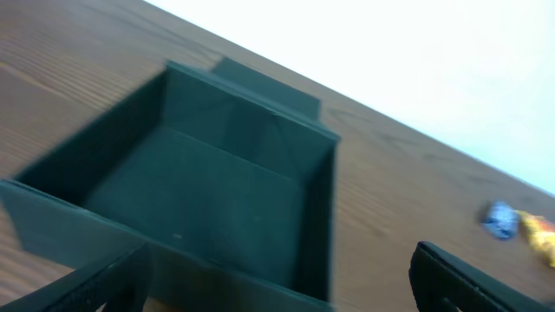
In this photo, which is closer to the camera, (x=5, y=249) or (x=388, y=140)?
(x=5, y=249)

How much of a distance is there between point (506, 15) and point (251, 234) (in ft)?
1.844

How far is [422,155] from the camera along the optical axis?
1.798 feet

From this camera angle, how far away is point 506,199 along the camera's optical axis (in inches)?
21.56

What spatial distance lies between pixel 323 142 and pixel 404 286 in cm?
17.8

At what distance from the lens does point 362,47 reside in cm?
55.2

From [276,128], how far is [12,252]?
0.236m

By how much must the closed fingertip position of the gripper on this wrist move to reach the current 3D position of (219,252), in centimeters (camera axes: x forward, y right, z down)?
(15.5, -5.2, 5.2)

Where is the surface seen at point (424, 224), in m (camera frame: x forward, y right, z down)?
(0.393, 0.203, 0.095)

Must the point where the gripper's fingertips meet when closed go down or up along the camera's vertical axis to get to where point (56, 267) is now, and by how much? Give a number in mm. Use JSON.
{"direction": "down", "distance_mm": 45}

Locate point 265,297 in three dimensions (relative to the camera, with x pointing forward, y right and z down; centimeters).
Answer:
(17.1, -0.9, 8.6)

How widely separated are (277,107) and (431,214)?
0.289 meters

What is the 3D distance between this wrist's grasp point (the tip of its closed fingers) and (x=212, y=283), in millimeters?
98

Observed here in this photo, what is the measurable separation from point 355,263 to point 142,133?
0.262 metres

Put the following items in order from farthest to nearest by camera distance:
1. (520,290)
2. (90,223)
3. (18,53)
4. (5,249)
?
1. (520,290)
2. (18,53)
3. (5,249)
4. (90,223)

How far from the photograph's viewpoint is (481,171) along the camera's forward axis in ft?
1.978

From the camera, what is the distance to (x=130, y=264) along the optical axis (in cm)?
8.2

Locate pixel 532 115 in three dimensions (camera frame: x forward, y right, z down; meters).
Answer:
(0.565, 0.513, -0.083)

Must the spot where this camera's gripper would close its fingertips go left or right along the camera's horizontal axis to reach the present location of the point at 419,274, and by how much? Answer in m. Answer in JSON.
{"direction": "right", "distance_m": 0.046}

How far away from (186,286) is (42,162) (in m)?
0.117

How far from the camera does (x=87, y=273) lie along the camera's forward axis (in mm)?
68

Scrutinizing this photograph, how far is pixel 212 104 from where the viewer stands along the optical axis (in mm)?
303

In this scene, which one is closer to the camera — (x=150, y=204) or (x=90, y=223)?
(x=90, y=223)

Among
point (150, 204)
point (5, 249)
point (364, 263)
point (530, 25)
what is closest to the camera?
point (5, 249)

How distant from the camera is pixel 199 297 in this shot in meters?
0.186

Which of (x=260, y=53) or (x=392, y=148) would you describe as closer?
(x=392, y=148)

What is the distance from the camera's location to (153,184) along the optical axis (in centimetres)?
27.2
